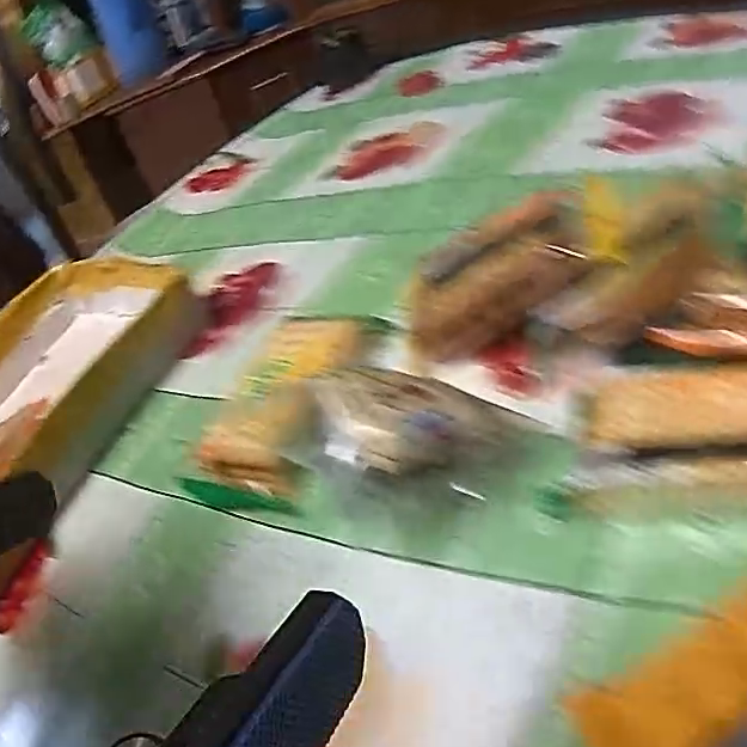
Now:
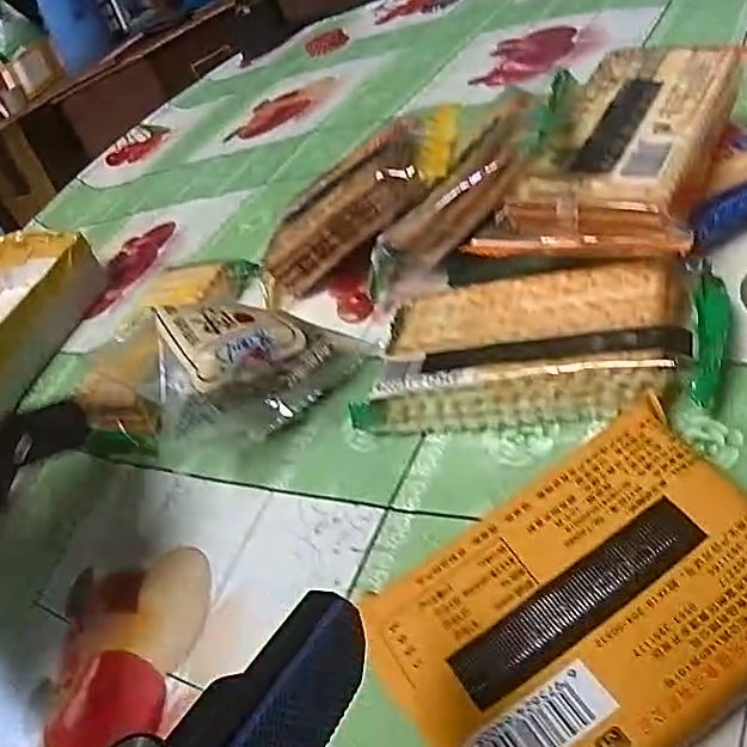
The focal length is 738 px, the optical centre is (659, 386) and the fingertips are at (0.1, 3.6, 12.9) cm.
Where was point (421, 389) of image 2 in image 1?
[630, 482]
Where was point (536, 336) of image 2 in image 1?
[735, 433]
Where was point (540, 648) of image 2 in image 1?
out of view
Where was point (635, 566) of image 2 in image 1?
out of view
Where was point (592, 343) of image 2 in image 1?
out of view
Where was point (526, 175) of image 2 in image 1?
[700, 265]
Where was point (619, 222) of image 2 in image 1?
out of view
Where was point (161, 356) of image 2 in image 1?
[325, 424]
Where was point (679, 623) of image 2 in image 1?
out of view
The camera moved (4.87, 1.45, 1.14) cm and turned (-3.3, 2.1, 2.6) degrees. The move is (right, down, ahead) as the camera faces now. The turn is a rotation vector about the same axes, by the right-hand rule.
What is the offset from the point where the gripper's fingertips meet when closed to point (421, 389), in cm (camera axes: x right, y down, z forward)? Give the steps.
In image 1: (630, 482)
Lens distortion: small
Without the rotation = (630, 482) rotated by (3.3, -2.1, -2.6) degrees = (607, 441)
Shift in x = 607 - 421 = 186 px
Pixels from centre = 607 - 659 = -52 px
Depth = (focal length · move right - pixels from centre · move ahead) / shift = (738 · 4.87 - (-52) · 1.14) / 186 = (3594.06 - (-59.28)) / 186 = 3653.34 / 186 = 19.6 cm
Right of the camera ≈ -6.6 cm
Down from the camera ≈ 0.1 cm
Offset = (right, down, depth) - fingertips = (-6.6, 0.1, 19.6) - (0.1, 3.6, 12.9) = (-6.7, -3.5, 6.7) cm
Between the fingers? no
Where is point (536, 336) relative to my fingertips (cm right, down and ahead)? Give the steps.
In image 1: (735, 433)
Lens distortion: small
Without the rotation = (735, 433) rotated by (3.3, -2.1, -2.6) degrees = (709, 387)
Shift in x = 709 - 536 = 173 px
Pixels from centre = 709 - 659 = 50 px
Depth = (focal length · move right - pixels from centre · move ahead) / shift = (738 · 4.87 - 50 · 1.14) / 173 = (3594.06 - 57) / 173 = 3537.06 / 173 = 20.4 cm
Right of the camera = (x - centre x) · depth / focal length = (536 - 659) · 20.4 / 738 = -3.4 cm
Down from the camera = (y - centre y) · depth / focal length = (336 - 386) · 20.4 / 738 = -1.4 cm
Offset = (right, down, depth) - fingertips = (-3.4, -1.4, 20.4) - (0.1, 3.6, 12.9) = (-3.5, -5.0, 7.5) cm
Between the fingers? no
